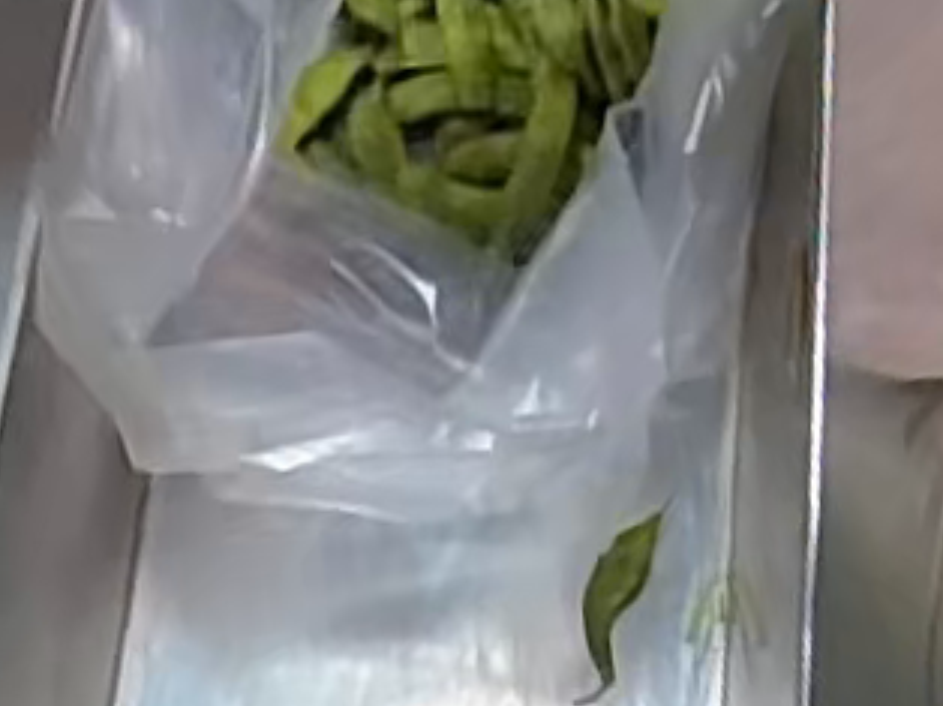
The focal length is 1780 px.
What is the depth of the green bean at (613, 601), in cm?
59.6
